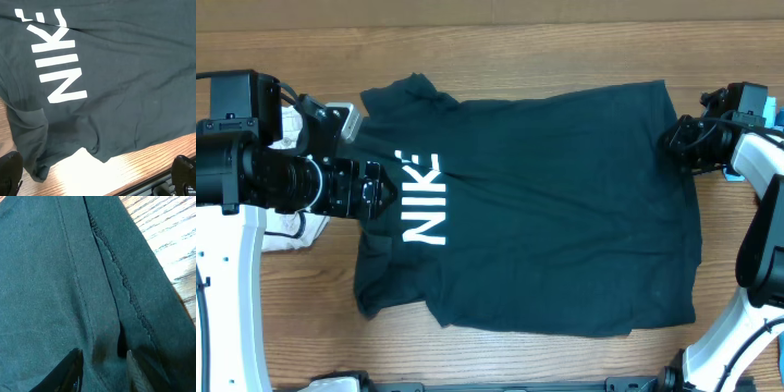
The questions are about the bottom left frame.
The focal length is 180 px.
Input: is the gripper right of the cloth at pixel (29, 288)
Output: Yep.
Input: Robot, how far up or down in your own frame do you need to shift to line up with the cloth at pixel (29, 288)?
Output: 0.6 in up.
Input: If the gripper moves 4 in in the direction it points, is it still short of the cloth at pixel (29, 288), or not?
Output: Nope.
